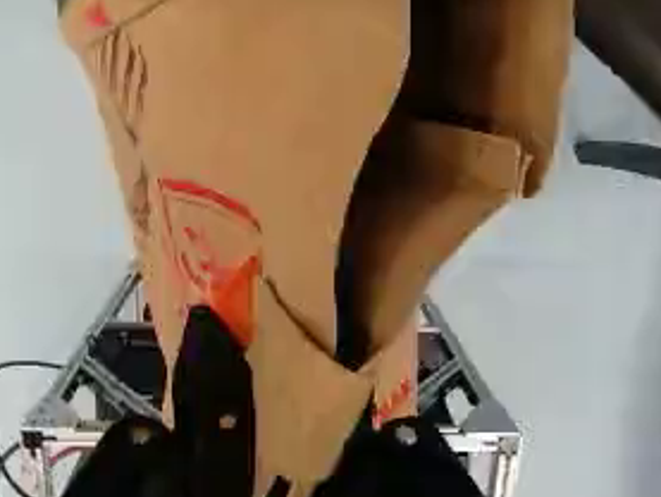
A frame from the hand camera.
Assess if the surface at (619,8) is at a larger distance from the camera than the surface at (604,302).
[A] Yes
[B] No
B
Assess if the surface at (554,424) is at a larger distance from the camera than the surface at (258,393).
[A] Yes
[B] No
A
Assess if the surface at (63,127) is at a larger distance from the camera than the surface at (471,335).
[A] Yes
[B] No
B
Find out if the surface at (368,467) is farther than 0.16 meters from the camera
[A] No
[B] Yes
A
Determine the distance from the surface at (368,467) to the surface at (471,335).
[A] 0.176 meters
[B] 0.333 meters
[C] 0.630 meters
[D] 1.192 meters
D
